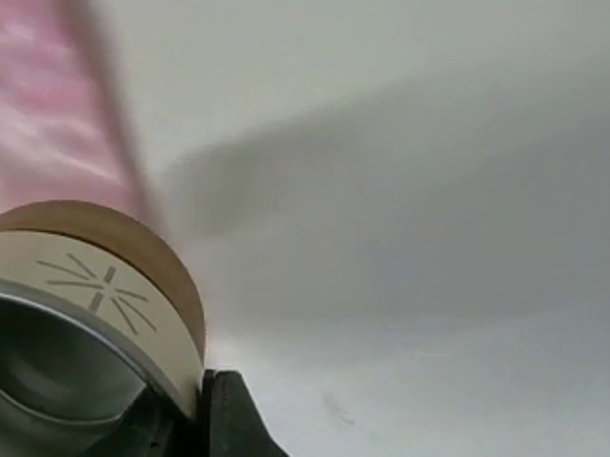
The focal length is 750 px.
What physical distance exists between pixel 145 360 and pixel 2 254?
0.032 m

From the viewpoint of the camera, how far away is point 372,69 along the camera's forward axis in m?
0.247

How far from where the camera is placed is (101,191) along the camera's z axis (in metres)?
0.256

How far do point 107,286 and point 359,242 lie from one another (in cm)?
13.8

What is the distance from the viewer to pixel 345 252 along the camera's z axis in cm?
25.2

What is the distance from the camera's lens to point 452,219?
0.812ft

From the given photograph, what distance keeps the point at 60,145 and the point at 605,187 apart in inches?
7.02

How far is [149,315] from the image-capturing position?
0.126 metres

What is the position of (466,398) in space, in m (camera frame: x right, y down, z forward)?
(0.053, 0.057, 0.252)

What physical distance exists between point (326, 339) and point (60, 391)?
110 millimetres

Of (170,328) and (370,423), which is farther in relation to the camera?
(370,423)

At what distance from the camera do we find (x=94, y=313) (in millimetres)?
111

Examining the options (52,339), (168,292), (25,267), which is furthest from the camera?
(52,339)

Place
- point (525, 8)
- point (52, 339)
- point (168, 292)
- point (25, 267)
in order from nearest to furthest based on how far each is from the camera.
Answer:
point (25, 267), point (168, 292), point (52, 339), point (525, 8)

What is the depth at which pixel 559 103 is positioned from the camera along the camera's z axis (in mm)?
241

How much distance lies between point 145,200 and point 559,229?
0.135 metres

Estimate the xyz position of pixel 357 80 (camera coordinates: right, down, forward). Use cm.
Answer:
(1.6, -4.7, 24.7)

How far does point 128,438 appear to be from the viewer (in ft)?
0.329

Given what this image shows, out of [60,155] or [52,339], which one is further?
[60,155]

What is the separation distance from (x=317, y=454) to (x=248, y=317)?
0.054m

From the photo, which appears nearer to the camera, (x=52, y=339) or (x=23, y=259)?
(x=23, y=259)

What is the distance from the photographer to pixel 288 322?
25.7 cm

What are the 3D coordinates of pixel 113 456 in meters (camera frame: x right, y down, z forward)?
(-0.025, 0.030, 0.094)
